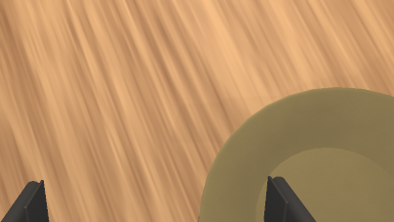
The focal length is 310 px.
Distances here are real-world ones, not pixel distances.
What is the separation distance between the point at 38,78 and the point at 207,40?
5.09 inches

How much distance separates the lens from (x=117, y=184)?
213 millimetres

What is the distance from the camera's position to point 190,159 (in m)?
0.215

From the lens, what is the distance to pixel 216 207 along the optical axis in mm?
195

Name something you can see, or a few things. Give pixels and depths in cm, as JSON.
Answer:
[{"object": "plate", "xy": [345, 180], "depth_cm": 21.1}]

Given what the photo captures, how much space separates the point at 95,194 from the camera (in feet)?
0.697

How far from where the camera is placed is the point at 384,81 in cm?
22.1

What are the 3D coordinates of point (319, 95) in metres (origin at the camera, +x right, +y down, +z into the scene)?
(0.072, -0.010, 0.198)

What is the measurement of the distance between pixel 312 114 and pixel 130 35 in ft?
0.440

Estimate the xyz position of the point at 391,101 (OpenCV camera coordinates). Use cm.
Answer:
(11.2, -0.6, 19.8)

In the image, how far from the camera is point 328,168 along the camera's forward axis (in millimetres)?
212

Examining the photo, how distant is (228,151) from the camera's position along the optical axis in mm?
195

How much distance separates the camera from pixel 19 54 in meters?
0.222
